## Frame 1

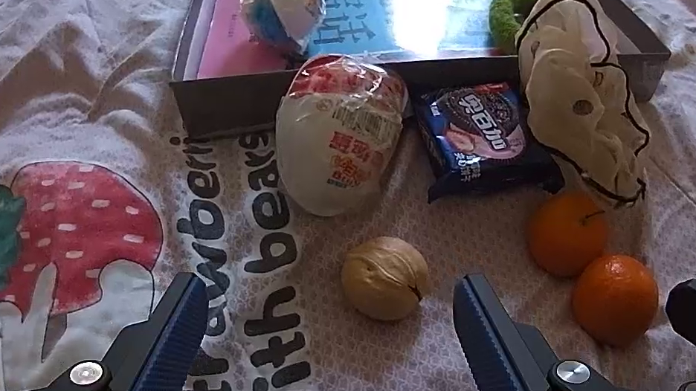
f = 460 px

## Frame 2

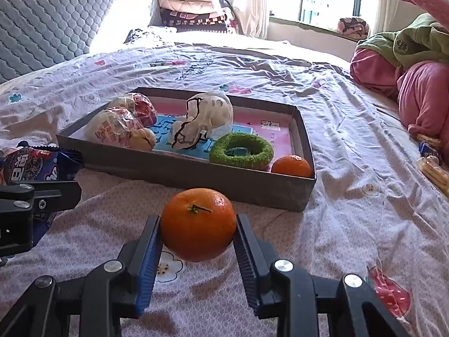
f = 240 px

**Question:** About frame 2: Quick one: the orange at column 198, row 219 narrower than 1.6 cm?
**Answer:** no

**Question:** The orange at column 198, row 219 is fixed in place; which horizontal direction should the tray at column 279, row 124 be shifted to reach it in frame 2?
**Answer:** left

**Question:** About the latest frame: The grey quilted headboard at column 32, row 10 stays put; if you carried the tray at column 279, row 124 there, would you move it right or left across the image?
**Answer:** left

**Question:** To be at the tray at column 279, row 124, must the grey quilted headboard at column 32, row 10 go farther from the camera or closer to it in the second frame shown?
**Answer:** closer

